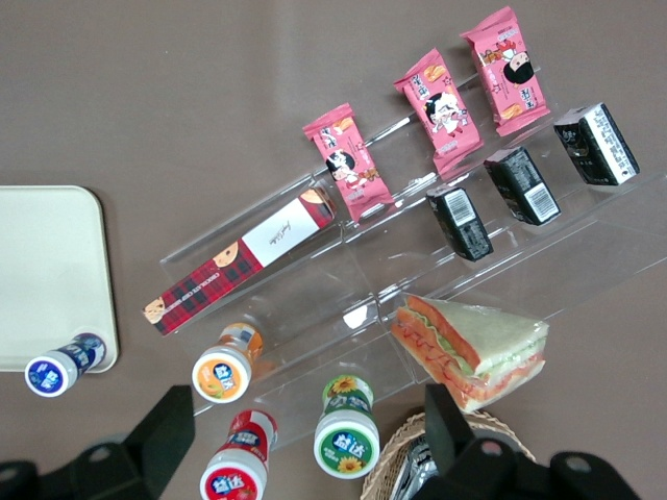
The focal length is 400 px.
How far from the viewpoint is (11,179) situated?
0.536 meters

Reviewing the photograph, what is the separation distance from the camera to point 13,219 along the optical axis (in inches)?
21.44

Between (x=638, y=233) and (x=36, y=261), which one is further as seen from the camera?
(x=36, y=261)

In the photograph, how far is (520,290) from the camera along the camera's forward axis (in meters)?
0.532

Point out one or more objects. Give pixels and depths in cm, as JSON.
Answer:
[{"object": "sandwich", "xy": [471, 349], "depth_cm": 29.3}]

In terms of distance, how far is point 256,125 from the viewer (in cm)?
50.8

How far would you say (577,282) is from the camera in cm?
52.6

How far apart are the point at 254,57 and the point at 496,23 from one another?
28.0 centimetres

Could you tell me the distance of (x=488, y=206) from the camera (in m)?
0.511

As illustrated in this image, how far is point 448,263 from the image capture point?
20.78 inches

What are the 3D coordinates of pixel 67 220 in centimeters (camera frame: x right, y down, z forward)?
(-36.8, -4.1, 54.1)

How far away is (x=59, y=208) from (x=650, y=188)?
77.0cm

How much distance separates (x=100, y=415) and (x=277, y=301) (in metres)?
0.331

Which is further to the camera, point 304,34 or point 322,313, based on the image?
point 322,313

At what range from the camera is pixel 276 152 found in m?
0.513

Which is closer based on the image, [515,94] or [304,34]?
[515,94]

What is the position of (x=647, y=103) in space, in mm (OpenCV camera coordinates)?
(374, -178, 481)

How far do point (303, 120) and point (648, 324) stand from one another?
1.737 ft
